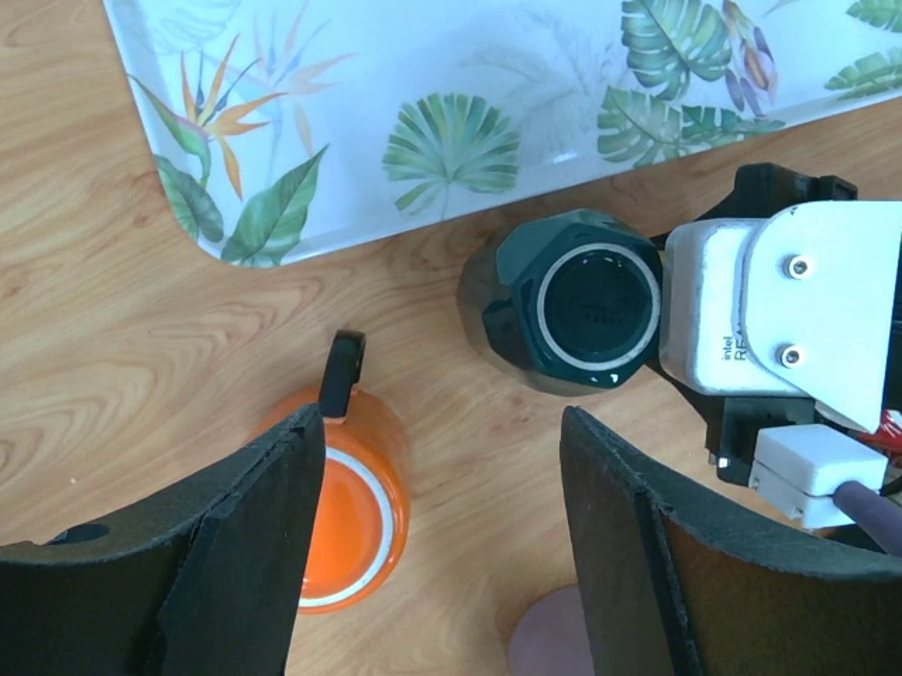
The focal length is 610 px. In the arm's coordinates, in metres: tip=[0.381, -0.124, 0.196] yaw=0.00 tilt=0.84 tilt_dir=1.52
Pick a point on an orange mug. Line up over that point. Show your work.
Orange mug: at (362, 513)
Going straight down, the gripper lands at: (423, 358)
Error right in the image ≈ -0.027 m
Error up in the image ≈ -0.058 m
Image right, in the arm's axes = (cos(yaw), sin(yaw)) = (cos(0.00), sin(0.00)) = (1.000, 0.000)
Image up, in the arm's axes = (-sin(yaw), cos(yaw)) = (0.000, 1.000)
Move = error right × image right + error up × image up = -0.027 × (1.000, 0.000) + (-0.058) × (0.000, 1.000) = (-0.027, -0.058) m
Target = tip + move = (0.381, -0.124) + (-0.027, -0.058) = (0.354, -0.182) m
Length of the move = √((-0.027)² + (-0.058)²) = 0.064 m
Already lined up (within 0.02 m)? 0.064 ≥ 0.02, so no
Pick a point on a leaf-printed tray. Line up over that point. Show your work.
Leaf-printed tray: at (354, 120)
Going straight down, the gripper lands at: (423, 358)
Error right in the image ≈ -0.037 m
Error up in the image ≈ 0.124 m
Image right, in the arm's axes = (cos(yaw), sin(yaw)) = (cos(0.00), sin(0.00)) = (1.000, 0.000)
Image up, in the arm's axes = (-sin(yaw), cos(yaw)) = (0.000, 1.000)
Move = error right × image right + error up × image up = -0.037 × (1.000, 0.000) + 0.124 × (0.000, 1.000) = (-0.037, 0.124) m
Target = tip + move = (0.381, -0.124) + (-0.037, 0.124) = (0.344, 0.000) m
Length of the move = √((-0.037)² + 0.124²) = 0.129 m
Already lined up (within 0.02 m)? 0.129 ≥ 0.02, so no
